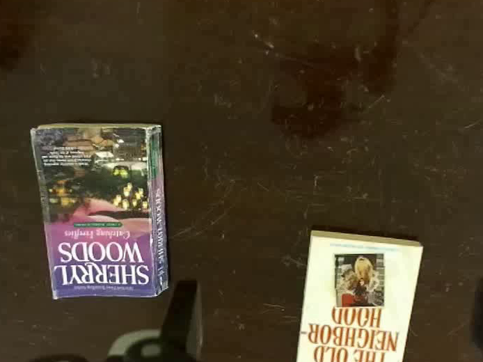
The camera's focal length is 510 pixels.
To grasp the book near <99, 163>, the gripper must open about 115mm.
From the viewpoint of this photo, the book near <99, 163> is 478mm away.
